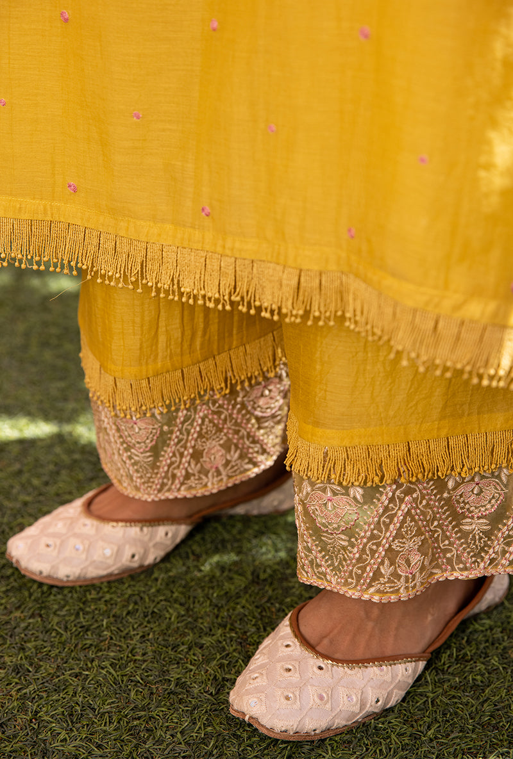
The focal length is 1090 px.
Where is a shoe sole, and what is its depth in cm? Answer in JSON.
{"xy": [135, 571], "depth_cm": 76.6}
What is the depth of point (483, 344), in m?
0.532
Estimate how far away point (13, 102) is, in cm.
60.6
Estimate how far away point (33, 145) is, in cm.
60.9
